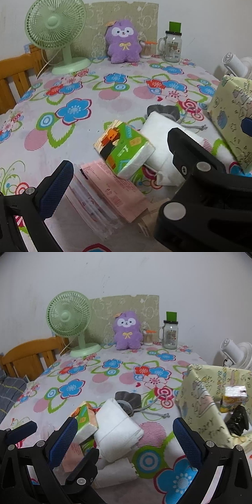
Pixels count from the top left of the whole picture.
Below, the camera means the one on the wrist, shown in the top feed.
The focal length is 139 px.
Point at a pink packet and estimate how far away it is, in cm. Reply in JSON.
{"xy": [110, 190], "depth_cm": 14.6}
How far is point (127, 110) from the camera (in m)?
0.286
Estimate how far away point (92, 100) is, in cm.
31.6
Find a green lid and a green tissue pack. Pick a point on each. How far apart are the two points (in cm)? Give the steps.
Green lid: at (175, 27), depth ≈ 46.1 cm
Green tissue pack: at (126, 148), depth ≈ 15.9 cm
Gap across the image ≈ 47.4 cm
Depth gap = 46.1 − 15.9 = 30.2 cm
Straight-line distance = √(gap across the image² + depth gap²) = √(47.4² + 30.2²) = 56.2 cm
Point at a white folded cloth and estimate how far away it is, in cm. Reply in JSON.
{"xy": [162, 136], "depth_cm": 17.5}
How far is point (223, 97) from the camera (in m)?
0.208
